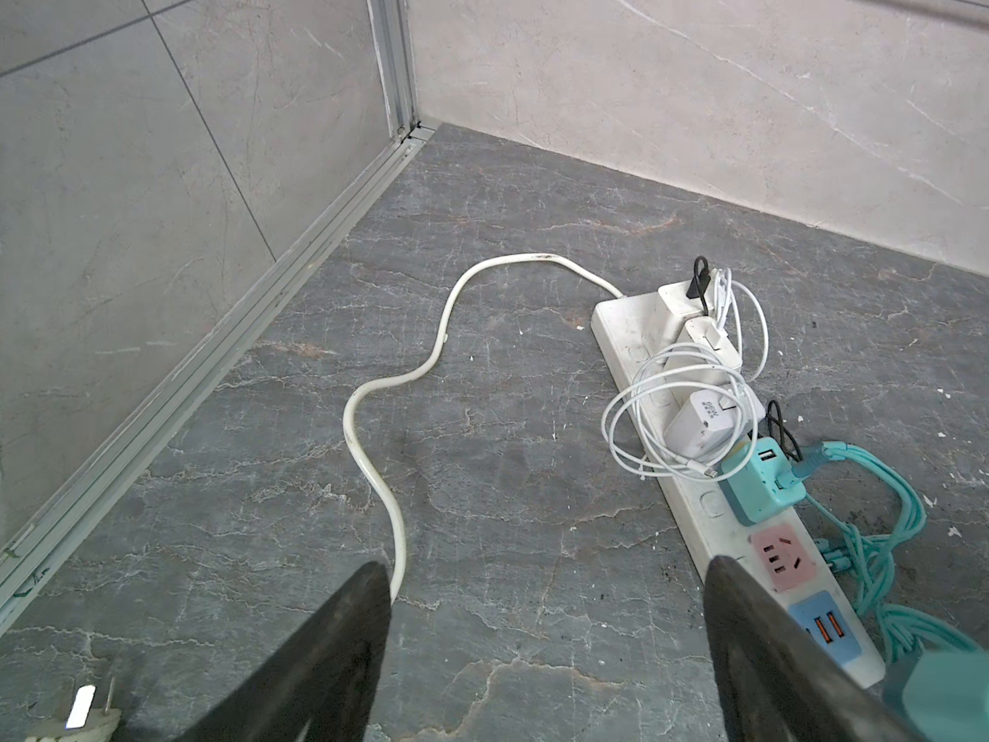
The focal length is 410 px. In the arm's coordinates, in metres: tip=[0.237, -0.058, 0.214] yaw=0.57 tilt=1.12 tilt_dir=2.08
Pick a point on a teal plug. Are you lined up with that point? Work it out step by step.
Teal plug: pixel (761, 490)
Where the gripper would land, going straight down: (505, 653)
Gap right in the image ≈ 0.154 m
Gap up in the image ≈ 0.076 m
Image right, in the arm's axes = (cos(yaw), sin(yaw)) = (cos(0.57), sin(0.57)) = (0.842, 0.540)
Image up, in the arm's axes = (-sin(yaw), cos(yaw)) = (-0.540, 0.842)
Move = gap right × image right + gap up × image up = 0.154 × (0.842, 0.540) + 0.076 × (-0.540, 0.842) = (0.089, 0.147) m
Target = tip + move = (0.237, -0.058) + (0.089, 0.147) = (0.326, 0.089) m
Distance to move = √(0.089² + 0.147²) = 0.172 m
Lined up (within 0.02 m)? 0.172 ≥ 0.02, so no
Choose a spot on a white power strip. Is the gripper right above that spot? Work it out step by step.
White power strip: pixel (629, 328)
Where the gripper would land, going straight down: (505, 653)
Gap right in the image ≈ 0.097 m
Gap up in the image ≈ 0.226 m
Image right, in the arm's axes = (cos(yaw), sin(yaw)) = (cos(0.57), sin(0.57)) = (0.842, 0.540)
Image up, in the arm's axes = (-sin(yaw), cos(yaw)) = (-0.540, 0.842)
Move = gap right × image right + gap up × image up = 0.097 × (0.842, 0.540) + 0.226 × (-0.540, 0.842) = (-0.040, 0.243) m
Target = tip + move = (0.237, -0.058) + (-0.040, 0.243) = (0.197, 0.185) m
Distance to move = √((-0.040)² + 0.243²) = 0.246 m
Lined up (within 0.02 m)? 0.246 ≥ 0.02, so no
